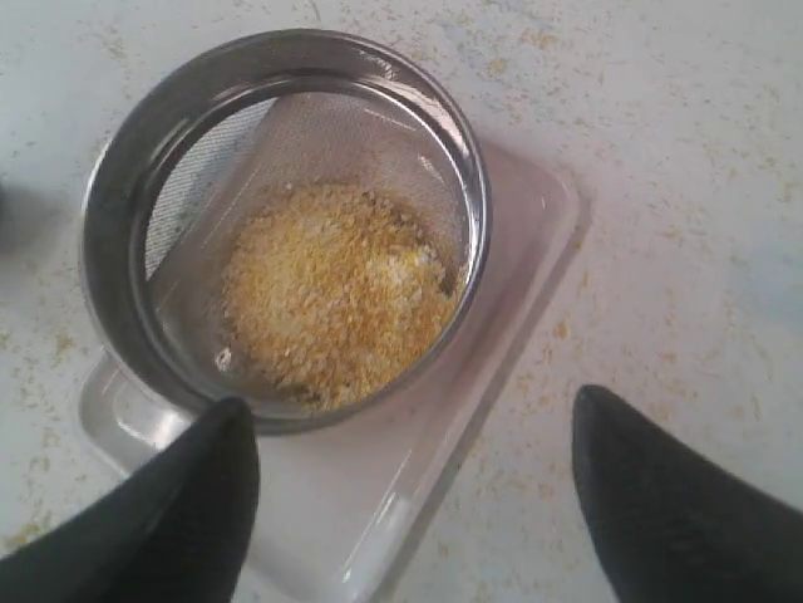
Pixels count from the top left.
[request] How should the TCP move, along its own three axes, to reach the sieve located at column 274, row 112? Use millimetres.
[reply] In the gripper's own frame, the offset from the fingertips to the sieve located at column 274, row 112 is 73 millimetres to the left, 36 millimetres up and 280 millimetres forward.
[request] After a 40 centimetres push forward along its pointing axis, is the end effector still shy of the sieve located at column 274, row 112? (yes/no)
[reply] no
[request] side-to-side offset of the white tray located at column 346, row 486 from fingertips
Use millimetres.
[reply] For the white tray located at column 346, row 486: 26 millimetres to the left.
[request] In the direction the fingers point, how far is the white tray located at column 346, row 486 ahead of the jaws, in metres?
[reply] Roughly 0.153 metres ahead of the tips.
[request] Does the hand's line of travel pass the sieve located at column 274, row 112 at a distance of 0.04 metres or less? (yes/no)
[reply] no
